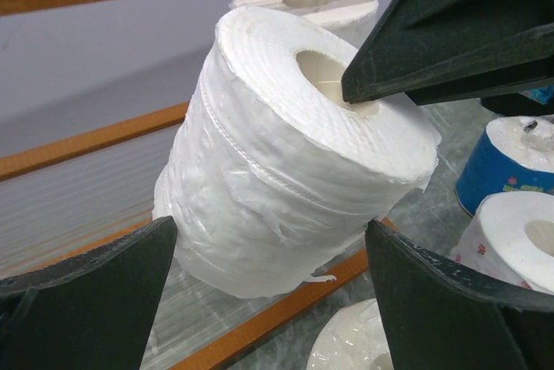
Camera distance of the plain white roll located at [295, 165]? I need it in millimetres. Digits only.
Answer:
102
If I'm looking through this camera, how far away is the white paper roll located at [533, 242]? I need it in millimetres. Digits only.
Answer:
267
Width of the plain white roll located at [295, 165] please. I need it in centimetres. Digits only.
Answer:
8.9
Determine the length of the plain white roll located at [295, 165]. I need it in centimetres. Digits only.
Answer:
13.4
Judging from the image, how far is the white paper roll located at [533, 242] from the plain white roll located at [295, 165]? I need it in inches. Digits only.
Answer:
10.4
